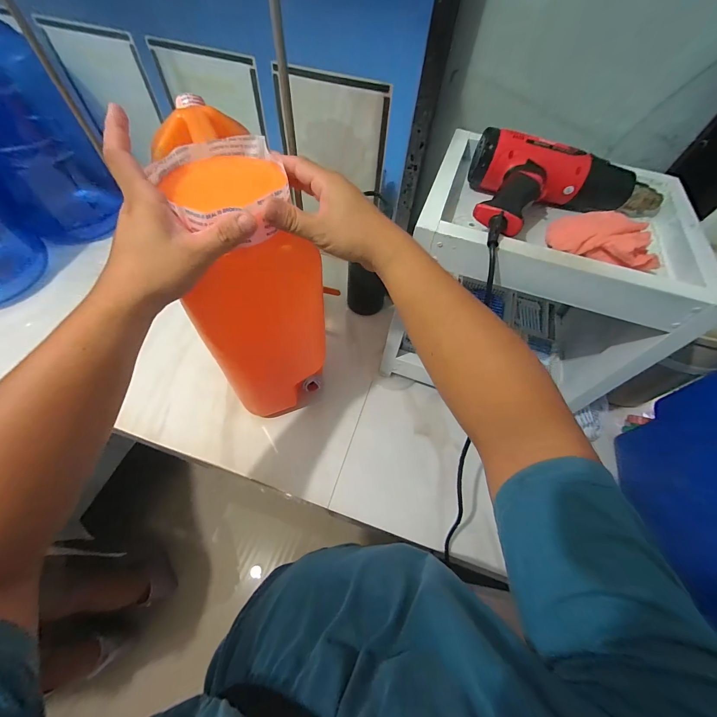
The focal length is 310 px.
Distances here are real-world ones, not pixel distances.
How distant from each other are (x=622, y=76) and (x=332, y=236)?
1.893 feet

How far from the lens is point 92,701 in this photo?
902 mm

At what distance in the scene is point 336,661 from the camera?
264 millimetres

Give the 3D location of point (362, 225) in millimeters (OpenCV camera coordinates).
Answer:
(4, -125, 293)

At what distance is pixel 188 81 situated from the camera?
629mm

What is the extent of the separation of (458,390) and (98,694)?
1.44 metres

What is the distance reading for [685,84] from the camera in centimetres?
47.0

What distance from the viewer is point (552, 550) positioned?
0.667 feet

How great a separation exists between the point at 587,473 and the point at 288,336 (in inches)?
15.08

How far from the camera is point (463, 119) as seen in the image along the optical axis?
675 millimetres

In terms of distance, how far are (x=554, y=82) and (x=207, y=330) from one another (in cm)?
71.2

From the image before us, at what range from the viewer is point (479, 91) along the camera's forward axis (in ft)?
2.08

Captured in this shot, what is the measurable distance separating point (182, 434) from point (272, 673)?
0.43 metres

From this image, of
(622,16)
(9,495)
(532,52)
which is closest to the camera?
(9,495)

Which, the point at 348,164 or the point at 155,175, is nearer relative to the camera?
the point at 155,175

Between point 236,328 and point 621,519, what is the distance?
42.4 centimetres

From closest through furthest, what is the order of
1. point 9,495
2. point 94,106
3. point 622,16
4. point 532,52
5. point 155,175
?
point 9,495, point 155,175, point 622,16, point 532,52, point 94,106

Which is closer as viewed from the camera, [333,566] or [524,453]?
[524,453]

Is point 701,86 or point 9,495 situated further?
point 701,86

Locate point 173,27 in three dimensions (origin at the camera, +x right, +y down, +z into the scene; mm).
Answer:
(-396, -708, 663)

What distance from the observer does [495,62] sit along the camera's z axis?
59.2 cm

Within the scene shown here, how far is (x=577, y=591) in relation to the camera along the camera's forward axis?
0.19 metres

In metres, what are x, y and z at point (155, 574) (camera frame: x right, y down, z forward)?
(-0.712, 0.759, 1.088)
